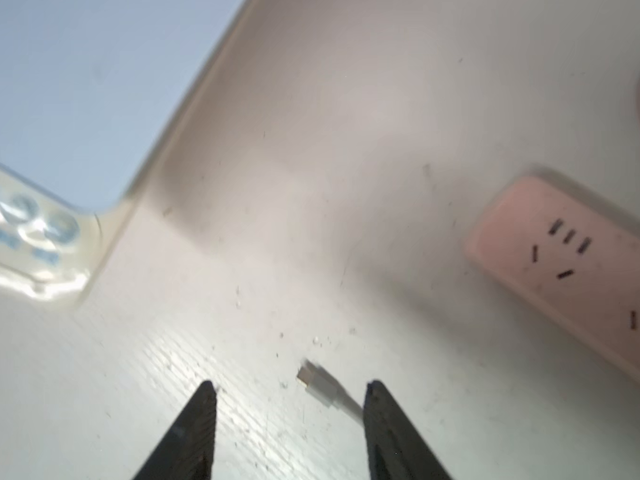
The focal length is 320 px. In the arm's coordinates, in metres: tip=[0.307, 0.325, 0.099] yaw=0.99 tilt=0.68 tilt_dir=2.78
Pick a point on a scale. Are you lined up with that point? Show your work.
Scale: pixel (29, 58)
Where the gripper would land if lowered straight down: (317, 343)
Error right in the picture ≈ -0.094 m
Error up in the picture ≈ 0.105 m
Picture right, in the arm's axes = (cos(yaw), sin(yaw)) = (cos(0.99), sin(0.99)) = (0.549, 0.836)
Picture up, in the arm's axes = (-sin(yaw), cos(yaw)) = (-0.836, 0.549)
Move = error right * picture right + error up * picture up = -0.094 * (0.549, 0.836) + 0.105 * (-0.836, 0.549) = (-0.139, -0.021) m
Target = tip + move = (0.307, 0.325) + (-0.139, -0.021) = (0.168, 0.304) m
Length of the move = sqrt((-0.139)^2 + (-0.021)^2) = 0.141 m
Lined up (within 0.02 m)? 0.141 >= 0.02, so no
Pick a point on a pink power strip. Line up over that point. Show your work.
Pink power strip: pixel (600, 278)
Where the gripper would land if lowered straight down: (317, 343)
Error right in the picture ≈ 0.124 m
Error up in the picture ≈ 0.033 m
Picture right, in the arm's axes = (cos(yaw), sin(yaw)) = (cos(0.99), sin(0.99)) = (0.549, 0.836)
Picture up, in the arm's axes = (-sin(yaw), cos(yaw)) = (-0.836, 0.549)
Move = error right * picture right + error up * picture up = 0.124 * (0.549, 0.836) + 0.033 * (-0.836, 0.549) = (0.040, 0.122) m
Target = tip + move = (0.307, 0.325) + (0.040, 0.122) = (0.347, 0.447) m
Length of the move = sqrt(0.040^2 + 0.122^2) = 0.128 m
Lined up before moving (within 0.02 m)? 0.128 >= 0.02, so no
